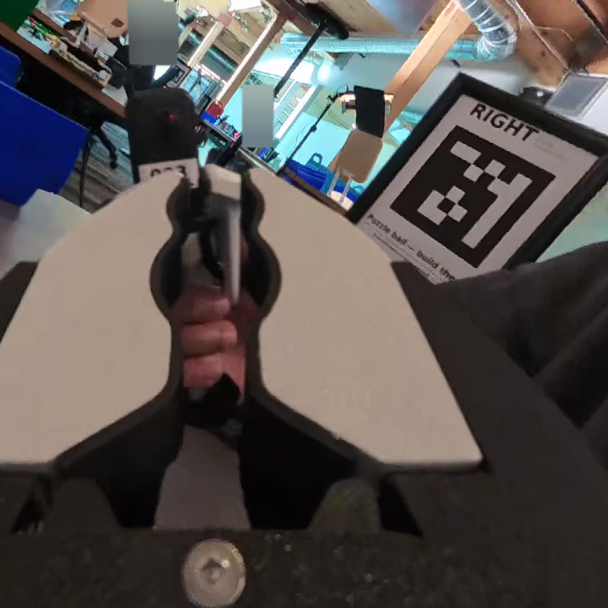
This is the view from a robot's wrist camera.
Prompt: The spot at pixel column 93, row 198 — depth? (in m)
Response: 3.014 m

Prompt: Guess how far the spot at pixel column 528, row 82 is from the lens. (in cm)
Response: 505.4 cm

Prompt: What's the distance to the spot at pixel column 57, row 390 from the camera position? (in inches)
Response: 2.7 in

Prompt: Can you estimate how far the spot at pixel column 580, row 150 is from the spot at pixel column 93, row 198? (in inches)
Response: 114.1 in

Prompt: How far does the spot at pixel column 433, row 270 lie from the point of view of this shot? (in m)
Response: 0.745 m

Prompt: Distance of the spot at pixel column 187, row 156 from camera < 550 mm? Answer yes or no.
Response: Yes

